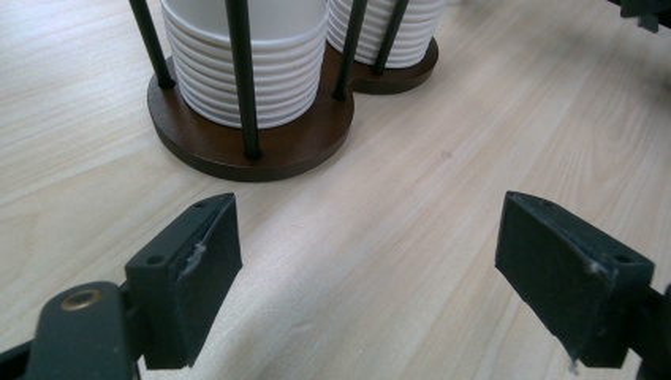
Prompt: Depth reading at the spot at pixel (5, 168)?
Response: around 0.145 m

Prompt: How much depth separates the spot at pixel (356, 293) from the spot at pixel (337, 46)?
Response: around 0.078 m

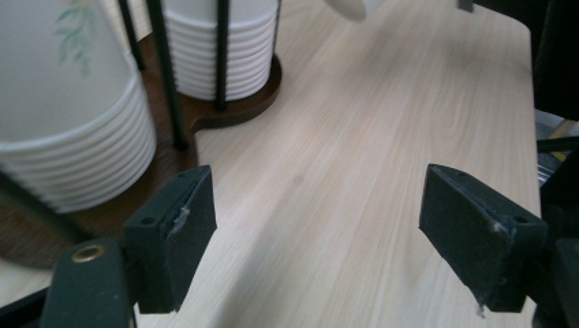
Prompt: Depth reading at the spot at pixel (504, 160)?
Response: around 0.226 m

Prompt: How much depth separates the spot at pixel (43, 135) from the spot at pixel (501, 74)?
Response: around 0.204 m

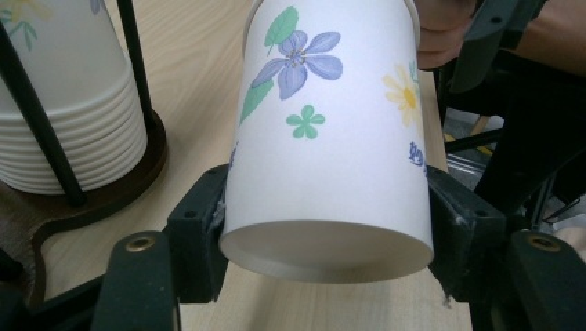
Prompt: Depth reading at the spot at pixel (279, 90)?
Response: around 0.068 m

